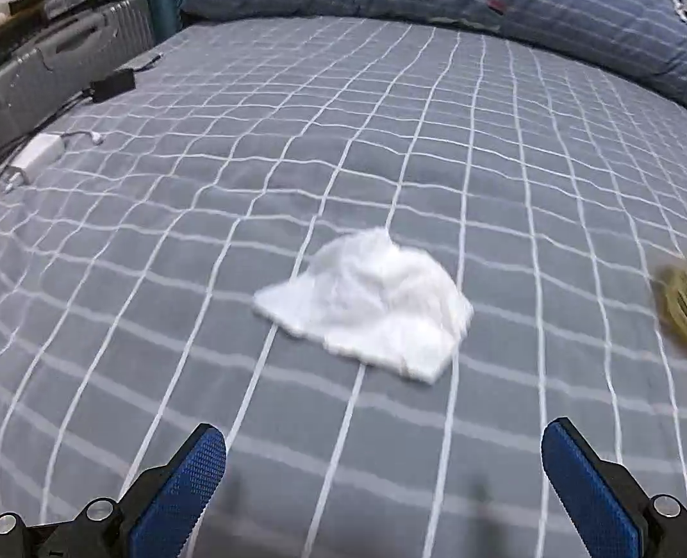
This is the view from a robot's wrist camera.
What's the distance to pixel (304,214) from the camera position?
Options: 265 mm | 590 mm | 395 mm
265 mm

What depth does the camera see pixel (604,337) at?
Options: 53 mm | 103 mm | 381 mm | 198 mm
198 mm

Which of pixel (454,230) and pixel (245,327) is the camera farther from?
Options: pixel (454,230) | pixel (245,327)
pixel (454,230)

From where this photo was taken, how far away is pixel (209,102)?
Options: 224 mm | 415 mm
415 mm

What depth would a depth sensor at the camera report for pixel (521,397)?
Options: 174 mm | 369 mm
174 mm

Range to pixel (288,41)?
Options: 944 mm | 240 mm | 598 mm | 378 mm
598 mm

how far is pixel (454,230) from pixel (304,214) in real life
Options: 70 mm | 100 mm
100 mm

